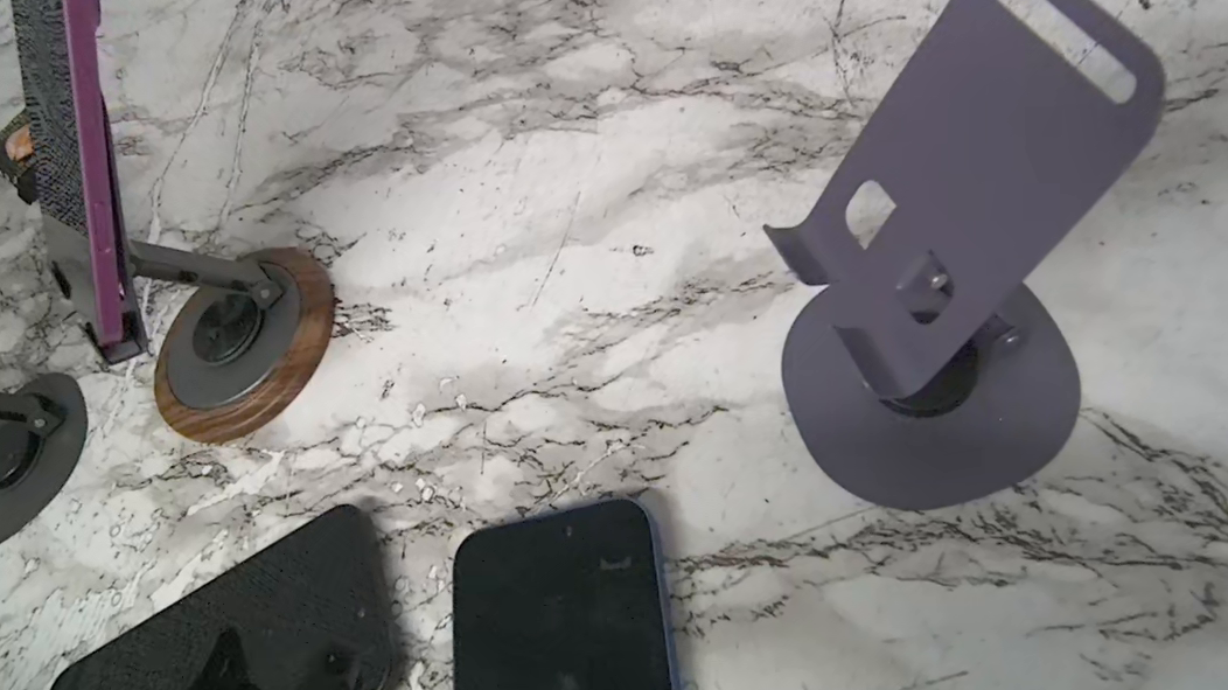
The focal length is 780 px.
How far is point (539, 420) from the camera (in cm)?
29.9
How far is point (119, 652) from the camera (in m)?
0.307
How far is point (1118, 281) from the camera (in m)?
0.246
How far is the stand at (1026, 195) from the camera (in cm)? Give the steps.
Physical span ≈ 13.8 cm
Edges: (817, 461), (1144, 46)
Span in the image = √((1144 - 817)² + (461 - 46)²) = 528 px
Distance from the camera = focal length · physical span / span in the image = 780 · 13.8 / 528 = 20.4 cm
